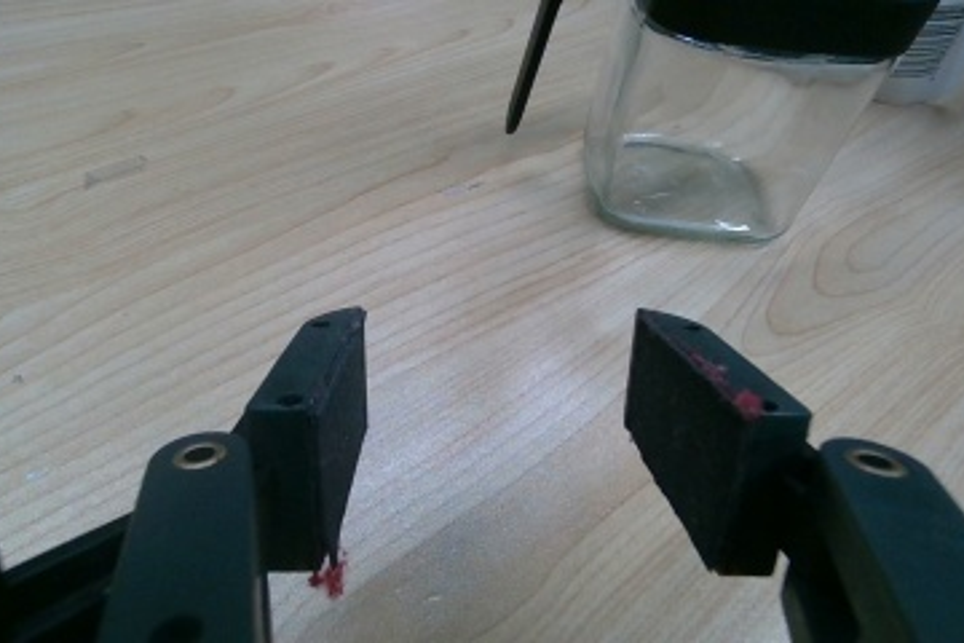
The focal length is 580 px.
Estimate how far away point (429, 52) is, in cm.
29.3
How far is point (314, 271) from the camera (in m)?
0.182
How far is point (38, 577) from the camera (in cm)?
5.7
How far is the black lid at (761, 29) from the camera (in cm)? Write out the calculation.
True span ≈ 6.6 cm
Edge pixels: (657, 29), (919, 29)
Span in the image = 919 − 657 = 262 px
Depth = focal length × true span / span in the image = 580 × 6.6 / 262 = 14.6 cm
